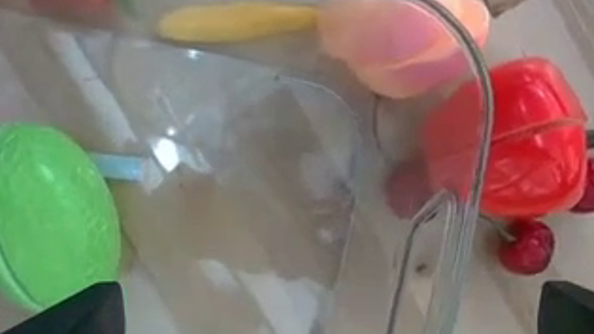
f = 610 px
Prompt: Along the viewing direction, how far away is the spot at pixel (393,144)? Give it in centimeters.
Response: ~25.8 cm.

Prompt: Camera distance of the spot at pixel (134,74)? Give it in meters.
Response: ~0.252 m.

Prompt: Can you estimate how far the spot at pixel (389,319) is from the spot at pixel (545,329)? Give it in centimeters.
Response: ~15.6 cm.

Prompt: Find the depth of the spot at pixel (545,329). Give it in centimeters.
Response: ~10.7 cm.

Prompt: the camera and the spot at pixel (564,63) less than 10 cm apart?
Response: No.

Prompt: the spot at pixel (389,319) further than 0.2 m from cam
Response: Yes.

